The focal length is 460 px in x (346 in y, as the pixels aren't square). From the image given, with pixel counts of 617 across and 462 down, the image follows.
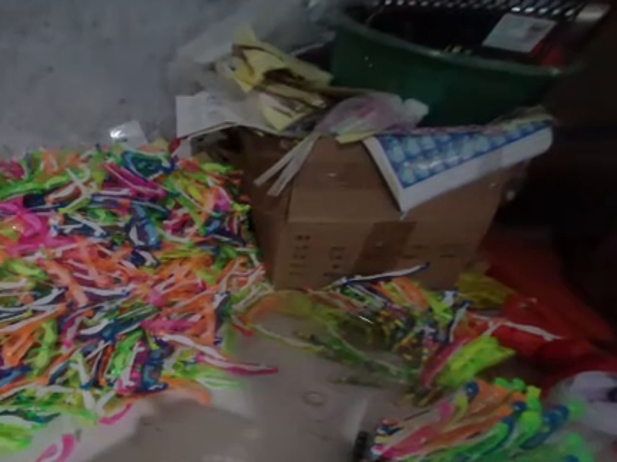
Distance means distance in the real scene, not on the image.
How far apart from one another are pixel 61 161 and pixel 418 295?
0.685m

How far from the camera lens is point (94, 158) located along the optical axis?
32.67 inches

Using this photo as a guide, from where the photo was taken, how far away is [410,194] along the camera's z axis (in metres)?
0.851

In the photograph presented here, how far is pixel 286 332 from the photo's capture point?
2.667 ft

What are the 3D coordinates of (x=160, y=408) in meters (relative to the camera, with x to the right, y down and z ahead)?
(-0.177, 0.303, 0.545)

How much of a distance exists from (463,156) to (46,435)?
781 mm

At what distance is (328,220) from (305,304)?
20.4cm

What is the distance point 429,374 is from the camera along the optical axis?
2.458 ft

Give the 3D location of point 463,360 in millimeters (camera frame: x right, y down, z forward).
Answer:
(227, 259, 765)

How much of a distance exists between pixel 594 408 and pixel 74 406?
55.4 cm

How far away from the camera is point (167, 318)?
0.738 m

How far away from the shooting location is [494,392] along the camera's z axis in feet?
1.636

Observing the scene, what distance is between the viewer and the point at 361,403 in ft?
2.181

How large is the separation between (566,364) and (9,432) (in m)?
0.863

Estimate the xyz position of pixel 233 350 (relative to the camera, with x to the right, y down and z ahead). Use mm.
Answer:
(-108, 252, 745)

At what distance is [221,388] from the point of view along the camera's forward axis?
60.1 centimetres

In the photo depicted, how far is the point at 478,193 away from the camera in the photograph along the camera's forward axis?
2.985 ft
